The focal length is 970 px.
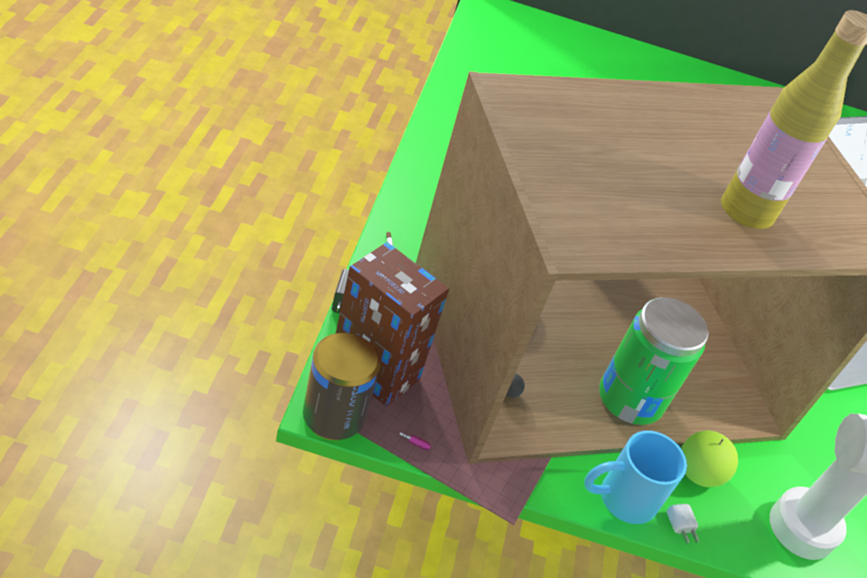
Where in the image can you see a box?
(393,315)

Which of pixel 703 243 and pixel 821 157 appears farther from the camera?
pixel 821 157

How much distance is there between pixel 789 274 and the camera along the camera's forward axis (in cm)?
98.0

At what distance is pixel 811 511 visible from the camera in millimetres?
1110

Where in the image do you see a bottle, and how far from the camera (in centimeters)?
(795, 130), 92.3 centimeters

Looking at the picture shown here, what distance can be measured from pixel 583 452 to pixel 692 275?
31.0cm

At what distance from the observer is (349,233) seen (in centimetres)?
268.4

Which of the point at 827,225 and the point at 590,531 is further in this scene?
the point at 590,531

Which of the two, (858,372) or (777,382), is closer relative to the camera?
(777,382)

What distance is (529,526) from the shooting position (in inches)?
85.27

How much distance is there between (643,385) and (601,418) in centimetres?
8.1

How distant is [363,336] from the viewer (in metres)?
1.116

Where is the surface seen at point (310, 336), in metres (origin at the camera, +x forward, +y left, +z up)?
(2.406, 0.305, -0.117)

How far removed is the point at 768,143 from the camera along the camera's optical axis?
949 mm

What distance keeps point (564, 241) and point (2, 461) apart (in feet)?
5.035

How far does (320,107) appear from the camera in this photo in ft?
9.988

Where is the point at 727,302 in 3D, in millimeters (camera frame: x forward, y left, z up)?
(1353, -410, -18)

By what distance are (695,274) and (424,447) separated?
1.228 feet

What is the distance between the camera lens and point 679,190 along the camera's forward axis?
1028 mm
